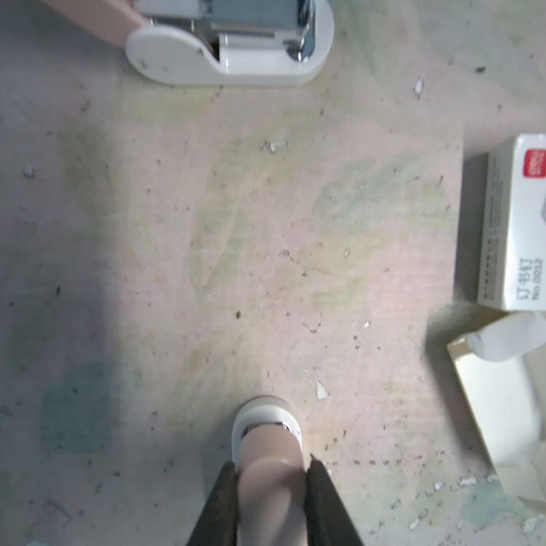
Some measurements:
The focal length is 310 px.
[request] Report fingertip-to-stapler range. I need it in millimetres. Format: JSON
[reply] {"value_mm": 121}
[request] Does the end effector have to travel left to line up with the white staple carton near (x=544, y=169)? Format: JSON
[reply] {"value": false}
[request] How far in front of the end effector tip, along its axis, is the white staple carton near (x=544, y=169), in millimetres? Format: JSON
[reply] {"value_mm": 46}
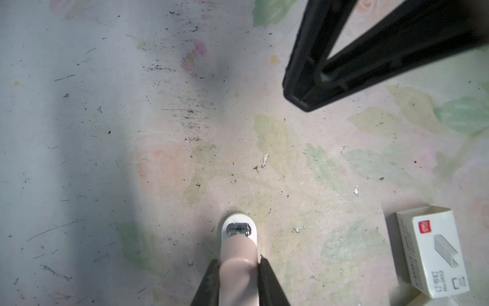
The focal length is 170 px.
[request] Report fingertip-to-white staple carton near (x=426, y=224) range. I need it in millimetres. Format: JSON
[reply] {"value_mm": 144}
